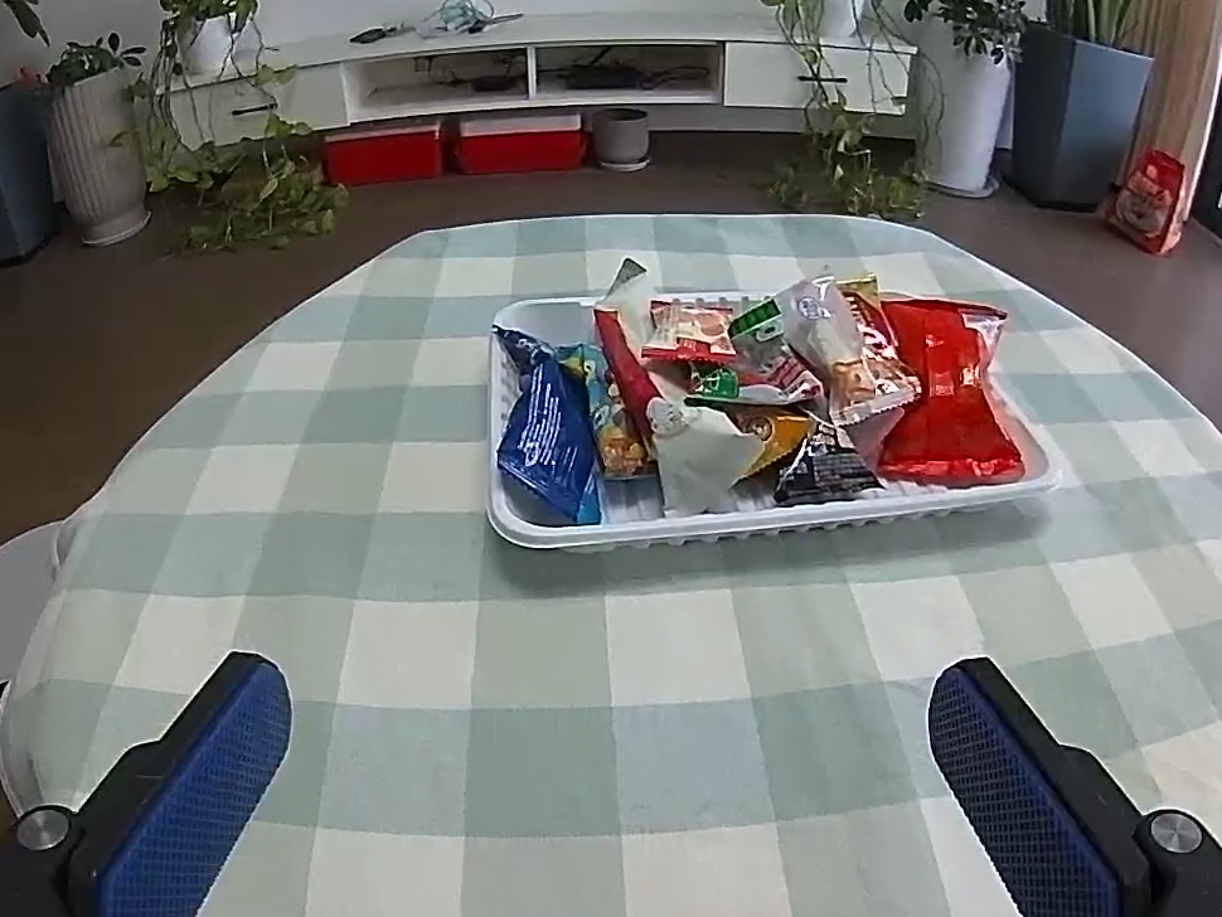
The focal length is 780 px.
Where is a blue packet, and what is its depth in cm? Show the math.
Position in the image: (544, 450)
Edges: (505, 427), (591, 426)
Size in pixels = √((591 − 505)² + (427 − 426)²) = 86 px
Actual size ≈ 4.2 cm
Distance = focal length × actual size / size in pixels = 780 × 4.2 / 86 = 38.1 cm
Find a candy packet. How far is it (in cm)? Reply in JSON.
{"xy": [621, 450], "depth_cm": 36.0}
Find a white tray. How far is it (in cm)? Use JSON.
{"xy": [509, 518], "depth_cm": 32.1}
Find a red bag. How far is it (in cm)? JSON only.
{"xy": [1153, 200], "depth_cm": 173.0}
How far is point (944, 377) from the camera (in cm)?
38.0
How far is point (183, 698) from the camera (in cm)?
27.8
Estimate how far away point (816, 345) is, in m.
0.39
